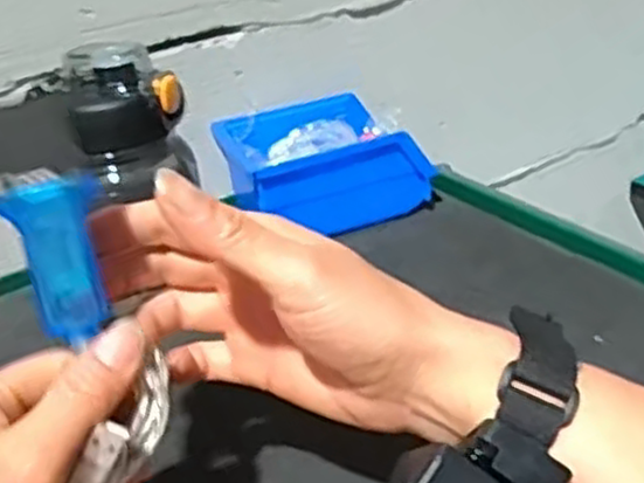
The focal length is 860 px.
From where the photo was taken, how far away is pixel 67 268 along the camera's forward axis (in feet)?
1.030

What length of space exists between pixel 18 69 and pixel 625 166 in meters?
0.667

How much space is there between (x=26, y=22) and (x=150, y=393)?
35.2 cm

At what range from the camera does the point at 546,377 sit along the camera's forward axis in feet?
1.006

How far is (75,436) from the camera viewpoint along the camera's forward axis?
28.0 cm

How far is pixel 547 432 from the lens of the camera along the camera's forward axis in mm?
303

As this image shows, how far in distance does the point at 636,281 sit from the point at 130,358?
1.133 feet

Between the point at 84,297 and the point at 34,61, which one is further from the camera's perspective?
the point at 34,61

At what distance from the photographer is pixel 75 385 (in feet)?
0.944

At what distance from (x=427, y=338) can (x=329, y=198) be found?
12.27 inches

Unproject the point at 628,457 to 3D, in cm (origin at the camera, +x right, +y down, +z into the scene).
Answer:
(10.7, 7.5, 29.9)

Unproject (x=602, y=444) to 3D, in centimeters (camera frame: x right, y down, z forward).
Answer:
(9.8, 7.1, 30.1)

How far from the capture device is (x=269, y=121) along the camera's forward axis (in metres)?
0.670

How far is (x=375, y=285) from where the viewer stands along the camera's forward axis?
311 mm

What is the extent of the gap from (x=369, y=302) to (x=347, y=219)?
1.056 ft

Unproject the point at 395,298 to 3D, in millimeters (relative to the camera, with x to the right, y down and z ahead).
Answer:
(27, 21, 314)

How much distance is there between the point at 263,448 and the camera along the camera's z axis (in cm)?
43.9

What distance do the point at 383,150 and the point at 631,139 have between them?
1.498ft

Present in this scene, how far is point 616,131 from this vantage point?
36.43 inches

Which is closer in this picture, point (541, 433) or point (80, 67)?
point (541, 433)

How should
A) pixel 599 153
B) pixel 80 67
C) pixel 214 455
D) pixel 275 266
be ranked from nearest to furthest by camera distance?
pixel 275 266 → pixel 214 455 → pixel 80 67 → pixel 599 153

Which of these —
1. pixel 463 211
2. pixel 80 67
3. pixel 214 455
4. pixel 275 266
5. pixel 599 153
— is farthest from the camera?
pixel 599 153

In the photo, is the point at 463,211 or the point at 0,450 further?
the point at 463,211
